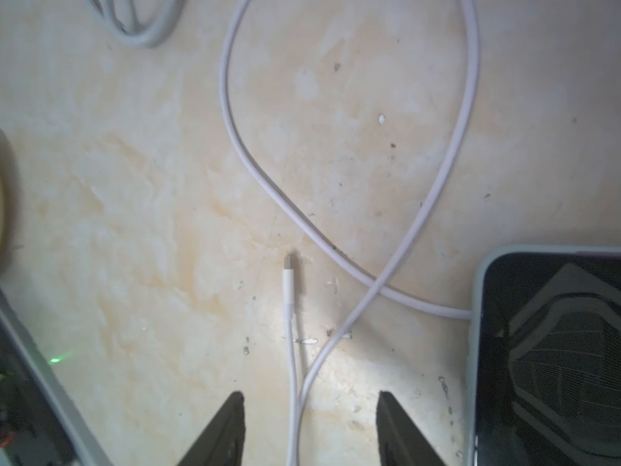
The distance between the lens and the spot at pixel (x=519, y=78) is 10.9 cm.
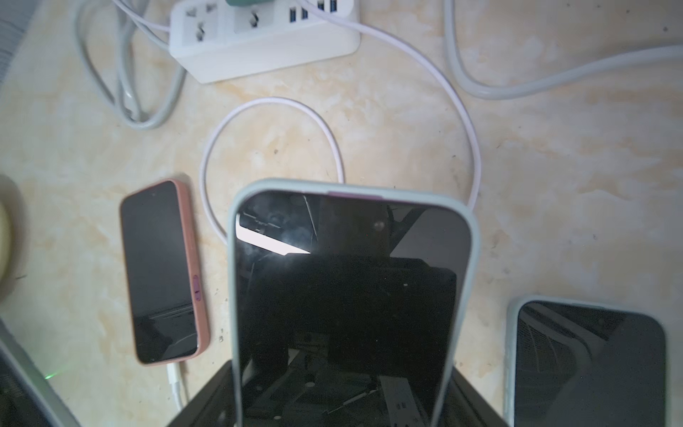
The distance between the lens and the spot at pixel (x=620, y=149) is 14.9 cm.
